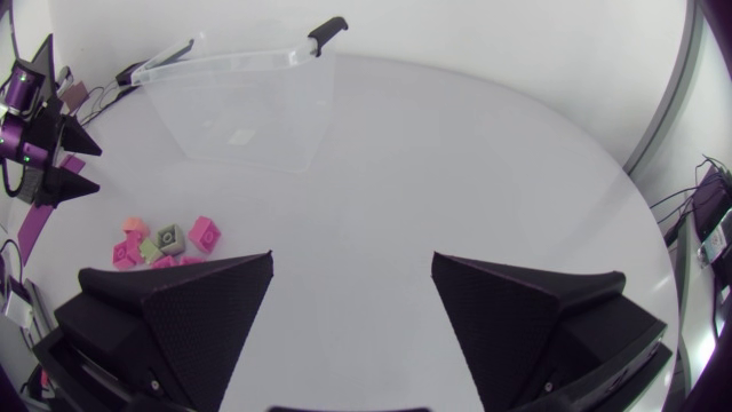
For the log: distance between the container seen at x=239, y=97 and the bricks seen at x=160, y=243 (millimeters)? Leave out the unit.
201
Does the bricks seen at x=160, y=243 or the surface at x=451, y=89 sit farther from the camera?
surface at x=451, y=89
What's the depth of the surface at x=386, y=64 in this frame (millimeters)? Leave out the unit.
609
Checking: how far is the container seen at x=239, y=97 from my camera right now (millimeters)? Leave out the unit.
252
